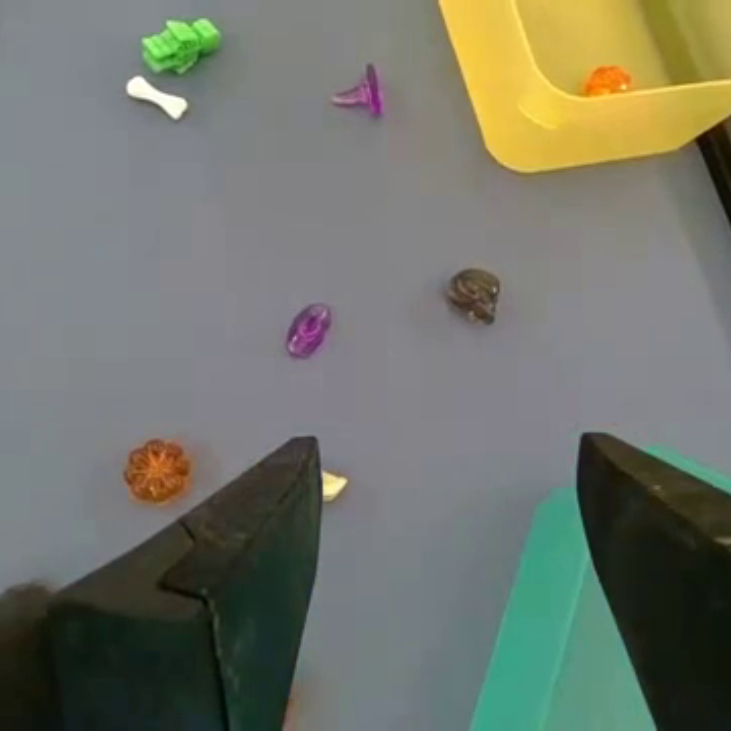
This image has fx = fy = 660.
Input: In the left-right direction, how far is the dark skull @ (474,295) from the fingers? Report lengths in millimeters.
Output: Right 27 millimeters
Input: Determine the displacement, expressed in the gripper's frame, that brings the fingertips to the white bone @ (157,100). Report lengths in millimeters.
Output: Left 107 millimeters, then up 62 millimeters, then forward 205 millimeters
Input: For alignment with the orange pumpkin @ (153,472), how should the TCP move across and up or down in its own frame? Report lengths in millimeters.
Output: Left 95 millimeters, then down 65 millimeters
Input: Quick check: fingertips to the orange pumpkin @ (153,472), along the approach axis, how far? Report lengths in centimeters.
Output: 11.5 centimeters
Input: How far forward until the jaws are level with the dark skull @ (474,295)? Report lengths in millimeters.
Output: 175 millimeters
